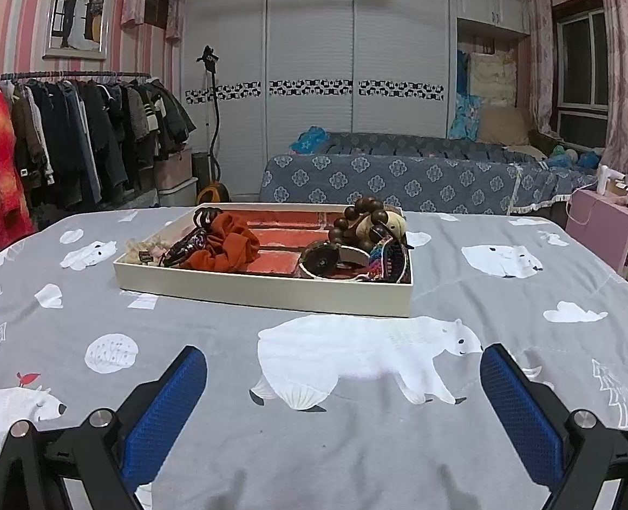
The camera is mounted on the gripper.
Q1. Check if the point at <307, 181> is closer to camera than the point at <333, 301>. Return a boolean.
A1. False

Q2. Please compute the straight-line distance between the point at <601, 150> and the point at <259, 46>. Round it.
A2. 3.4 m

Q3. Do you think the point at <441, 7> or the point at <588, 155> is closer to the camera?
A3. The point at <588, 155>

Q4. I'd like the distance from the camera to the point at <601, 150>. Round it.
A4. 1.8 m

